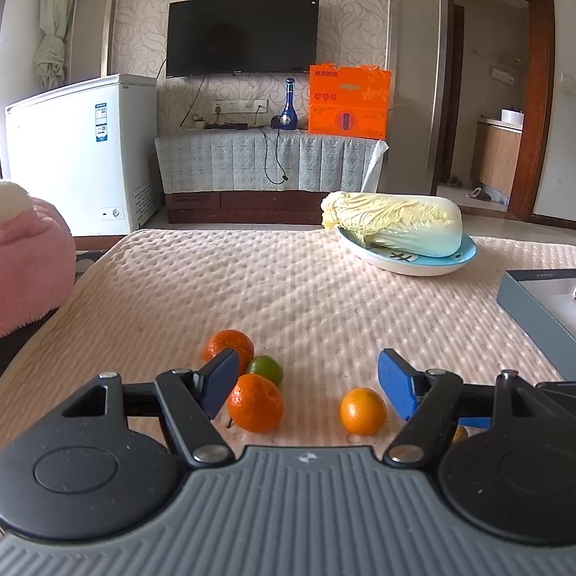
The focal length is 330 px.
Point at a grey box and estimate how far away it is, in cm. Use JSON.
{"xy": [547, 332], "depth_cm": 27.3}
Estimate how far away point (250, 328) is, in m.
0.307
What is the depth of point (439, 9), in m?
1.534
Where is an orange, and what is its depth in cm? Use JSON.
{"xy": [254, 402], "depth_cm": 19.5}
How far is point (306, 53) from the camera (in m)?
1.667
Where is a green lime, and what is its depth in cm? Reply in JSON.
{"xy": [264, 367], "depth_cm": 23.5}
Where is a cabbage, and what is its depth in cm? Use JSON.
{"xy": [419, 224], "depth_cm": 41.8}
